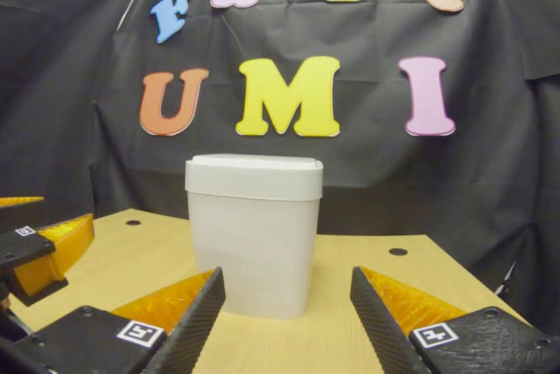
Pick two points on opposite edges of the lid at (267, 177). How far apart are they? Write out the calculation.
True size ~ 19.0 cm
Endpoints: (186, 173), (321, 180)
Size in the image = sqrt((321 - 186)**2 + (180 - 173)**2) = 135 px
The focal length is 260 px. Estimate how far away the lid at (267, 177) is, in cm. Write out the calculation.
Depth = focal length * true size / size in the image = 260 * 19.0 / 135 = 36.6 cm
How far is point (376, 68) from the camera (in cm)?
79.2
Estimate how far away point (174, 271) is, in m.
0.503
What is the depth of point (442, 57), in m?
0.707
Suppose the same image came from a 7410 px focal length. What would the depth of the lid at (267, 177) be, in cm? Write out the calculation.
Depth = focal length * true size / size in the image = 7410 * 19.0 / 135 = 1042.9 cm
